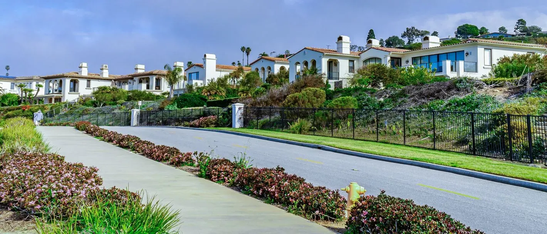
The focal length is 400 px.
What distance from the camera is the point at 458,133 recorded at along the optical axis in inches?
672

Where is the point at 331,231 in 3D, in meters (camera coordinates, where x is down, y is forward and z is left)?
(1.60, 5.57, -0.82)

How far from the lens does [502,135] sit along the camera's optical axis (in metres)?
14.6

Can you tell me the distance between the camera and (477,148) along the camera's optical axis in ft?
51.0

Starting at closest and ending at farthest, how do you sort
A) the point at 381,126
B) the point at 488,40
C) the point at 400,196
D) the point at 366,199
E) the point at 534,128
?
the point at 366,199, the point at 400,196, the point at 534,128, the point at 381,126, the point at 488,40

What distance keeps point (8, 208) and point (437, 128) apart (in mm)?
16368

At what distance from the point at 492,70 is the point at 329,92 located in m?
13.5

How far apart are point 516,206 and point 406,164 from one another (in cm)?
544

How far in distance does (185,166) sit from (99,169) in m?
2.38

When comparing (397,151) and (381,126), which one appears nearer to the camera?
(397,151)

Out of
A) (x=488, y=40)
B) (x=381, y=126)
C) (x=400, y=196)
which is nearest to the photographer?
(x=400, y=196)

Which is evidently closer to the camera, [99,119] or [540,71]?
[540,71]

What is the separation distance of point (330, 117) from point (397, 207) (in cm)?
1859

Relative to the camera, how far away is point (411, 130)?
62.0 ft

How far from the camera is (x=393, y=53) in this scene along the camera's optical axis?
1768 inches

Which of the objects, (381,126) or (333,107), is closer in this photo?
(381,126)

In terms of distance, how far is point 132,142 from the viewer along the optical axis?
54.5 feet

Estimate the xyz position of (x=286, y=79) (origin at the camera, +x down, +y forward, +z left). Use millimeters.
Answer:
(-4507, 48312, -1518)

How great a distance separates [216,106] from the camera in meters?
47.0

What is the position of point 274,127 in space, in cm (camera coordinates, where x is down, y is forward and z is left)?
(77, 2802, -4)

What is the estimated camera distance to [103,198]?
568 cm

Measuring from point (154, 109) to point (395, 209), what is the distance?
5389 centimetres

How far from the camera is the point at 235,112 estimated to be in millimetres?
31250
